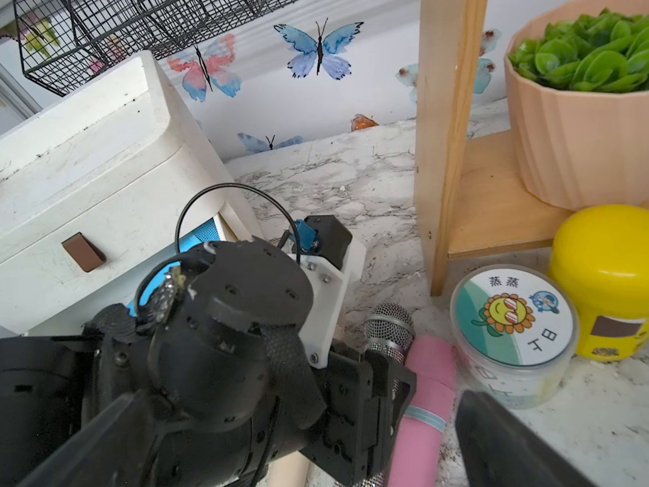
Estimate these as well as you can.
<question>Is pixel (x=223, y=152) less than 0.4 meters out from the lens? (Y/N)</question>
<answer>N.</answer>
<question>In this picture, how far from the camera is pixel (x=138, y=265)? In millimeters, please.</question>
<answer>354</answer>
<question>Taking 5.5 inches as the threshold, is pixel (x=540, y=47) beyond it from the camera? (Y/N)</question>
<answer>Y.</answer>
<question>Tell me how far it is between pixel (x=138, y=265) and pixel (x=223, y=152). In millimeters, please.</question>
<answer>443</answer>
